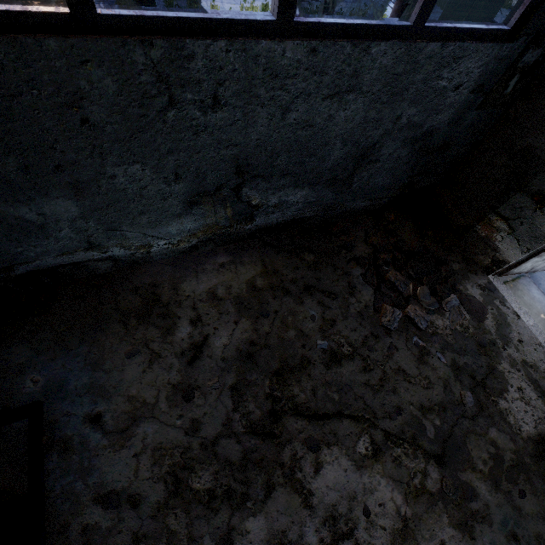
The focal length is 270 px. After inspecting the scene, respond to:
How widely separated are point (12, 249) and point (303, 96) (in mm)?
3306

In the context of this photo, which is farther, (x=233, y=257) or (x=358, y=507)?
(x=233, y=257)

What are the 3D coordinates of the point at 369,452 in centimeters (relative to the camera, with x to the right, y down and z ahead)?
(111, 207, 314)

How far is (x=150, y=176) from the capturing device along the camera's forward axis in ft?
8.81

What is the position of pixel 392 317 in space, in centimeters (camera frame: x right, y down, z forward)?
(174, 64, 393)

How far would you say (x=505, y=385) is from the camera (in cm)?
380

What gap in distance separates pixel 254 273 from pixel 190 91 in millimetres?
2405

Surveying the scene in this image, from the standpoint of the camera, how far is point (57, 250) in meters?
3.06

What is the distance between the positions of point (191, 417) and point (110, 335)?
1389 millimetres

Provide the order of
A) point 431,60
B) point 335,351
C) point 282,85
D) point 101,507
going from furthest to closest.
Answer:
point 335,351 > point 431,60 > point 101,507 > point 282,85

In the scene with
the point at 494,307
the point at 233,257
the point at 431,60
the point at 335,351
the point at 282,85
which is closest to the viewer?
the point at 282,85

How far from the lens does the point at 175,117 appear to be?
229 cm

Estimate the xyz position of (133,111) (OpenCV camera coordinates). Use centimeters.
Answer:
(-109, -126, 213)

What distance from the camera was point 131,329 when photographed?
339 centimetres

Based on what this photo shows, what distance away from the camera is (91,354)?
318 centimetres

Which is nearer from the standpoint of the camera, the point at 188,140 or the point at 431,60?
the point at 188,140

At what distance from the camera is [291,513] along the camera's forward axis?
2.77 metres

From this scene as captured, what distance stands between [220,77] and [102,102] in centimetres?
91

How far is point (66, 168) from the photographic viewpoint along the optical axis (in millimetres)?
2318

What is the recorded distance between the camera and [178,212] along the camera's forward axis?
324cm

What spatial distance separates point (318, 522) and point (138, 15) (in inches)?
176

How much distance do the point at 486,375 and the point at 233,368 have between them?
11.6 feet

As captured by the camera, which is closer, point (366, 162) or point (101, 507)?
point (101, 507)
